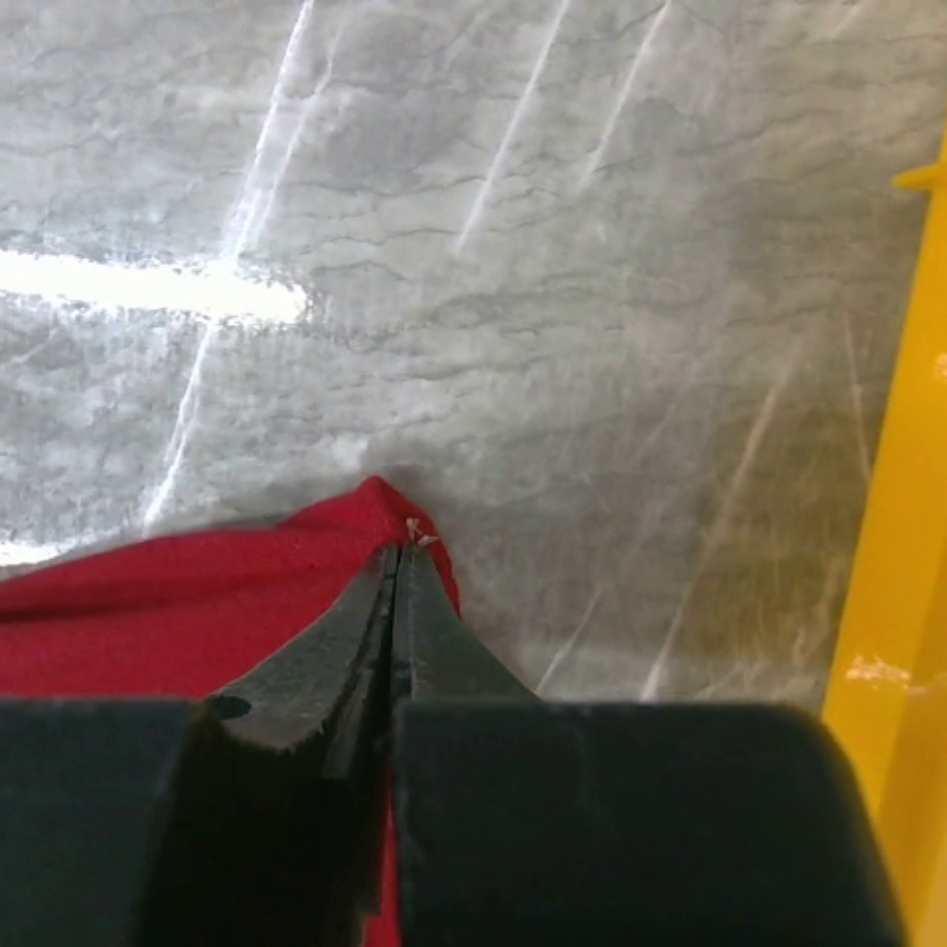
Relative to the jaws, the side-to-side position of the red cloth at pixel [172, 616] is 2.0 inches left.
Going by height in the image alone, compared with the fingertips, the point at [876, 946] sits lower.
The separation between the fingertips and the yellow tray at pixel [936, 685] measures 3.5 inches.
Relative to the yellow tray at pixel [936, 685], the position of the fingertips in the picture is higher.
